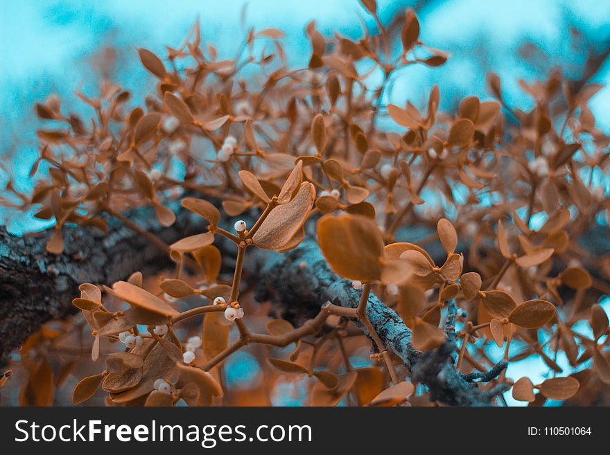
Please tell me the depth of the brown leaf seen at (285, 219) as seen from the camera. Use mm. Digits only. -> 312
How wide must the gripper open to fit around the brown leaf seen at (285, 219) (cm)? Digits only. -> 1.2
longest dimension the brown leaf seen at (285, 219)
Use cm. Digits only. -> 3.0
